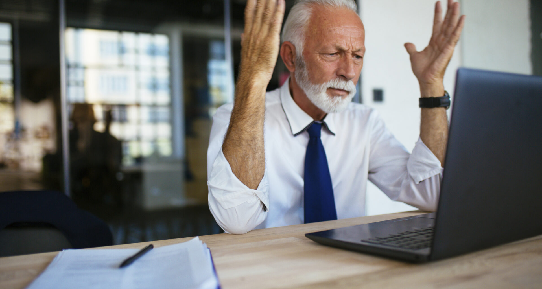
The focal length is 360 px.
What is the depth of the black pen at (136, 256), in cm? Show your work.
Opposite edges: (119, 267), (153, 245)
Physical size parallel to the image plane ≈ 7.1 cm
Size in the image = √((153 − 119)² + (267 − 245)²) = 40 px
Distance from the camera = focal length × physical size ÷ size in the image = 360 × 7.1 ÷ 40 = 63.9 cm
